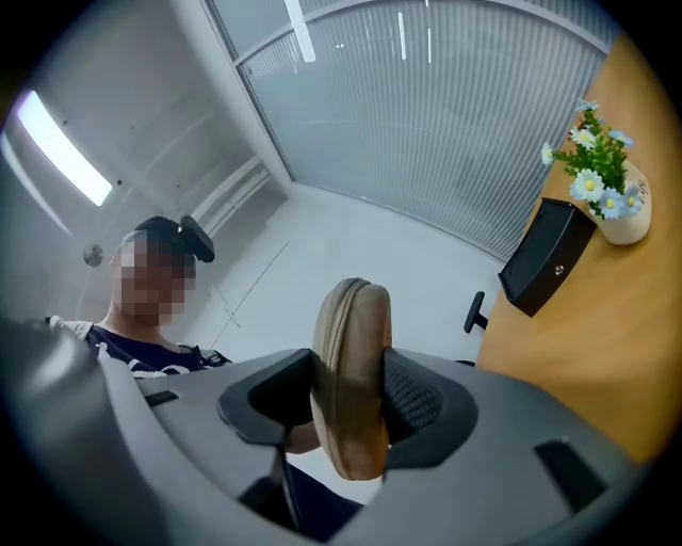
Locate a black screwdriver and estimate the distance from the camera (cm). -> I'd need a view that shows the black screwdriver, and this one doesn't.
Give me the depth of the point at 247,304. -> That's 128.7 centimeters.
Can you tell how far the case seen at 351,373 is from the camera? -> Looks like 9.7 centimeters.
